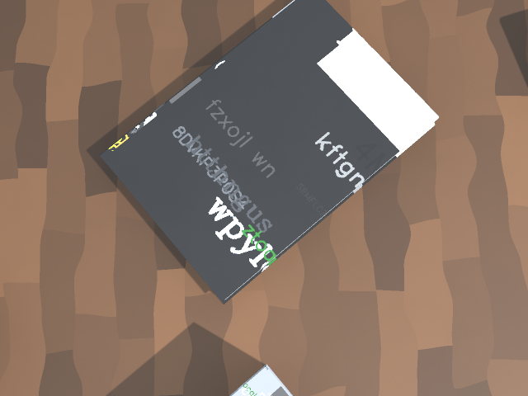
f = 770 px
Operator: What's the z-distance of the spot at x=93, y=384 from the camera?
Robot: 0.453 meters
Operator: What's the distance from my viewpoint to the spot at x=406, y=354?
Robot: 0.451 meters
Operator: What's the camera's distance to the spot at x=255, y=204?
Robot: 0.461 meters
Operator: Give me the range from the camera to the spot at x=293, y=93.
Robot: 0.478 meters
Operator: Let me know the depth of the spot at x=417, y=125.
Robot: 0.470 meters
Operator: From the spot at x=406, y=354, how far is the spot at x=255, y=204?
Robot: 0.125 meters
